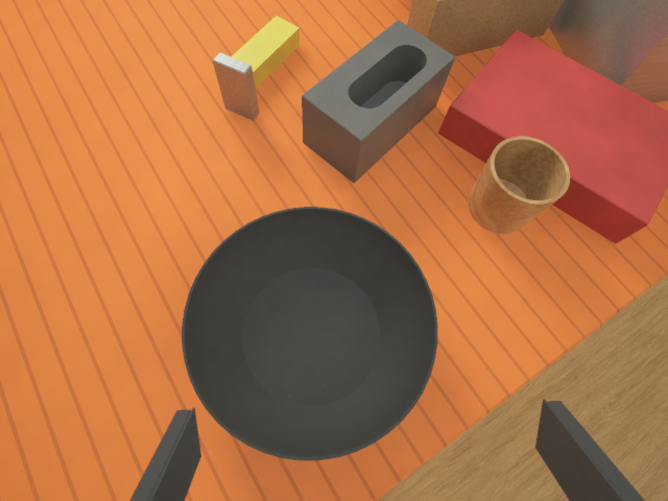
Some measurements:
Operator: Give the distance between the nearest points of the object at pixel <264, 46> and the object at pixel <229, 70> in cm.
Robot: 1.0 cm
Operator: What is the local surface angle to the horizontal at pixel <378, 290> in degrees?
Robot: 41°
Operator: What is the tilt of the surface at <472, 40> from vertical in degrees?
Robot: 0°
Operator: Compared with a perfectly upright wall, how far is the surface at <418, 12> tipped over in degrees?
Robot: 0°
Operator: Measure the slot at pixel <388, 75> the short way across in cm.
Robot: 2.8 cm
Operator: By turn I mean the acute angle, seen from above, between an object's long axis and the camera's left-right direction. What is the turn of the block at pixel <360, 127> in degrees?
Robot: 48°
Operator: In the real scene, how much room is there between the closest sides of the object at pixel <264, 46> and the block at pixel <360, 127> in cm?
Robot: 6.7 cm
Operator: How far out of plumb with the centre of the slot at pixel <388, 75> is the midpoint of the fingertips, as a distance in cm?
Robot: 23.7 cm
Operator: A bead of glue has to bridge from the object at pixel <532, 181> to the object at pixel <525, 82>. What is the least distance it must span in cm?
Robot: 0.3 cm
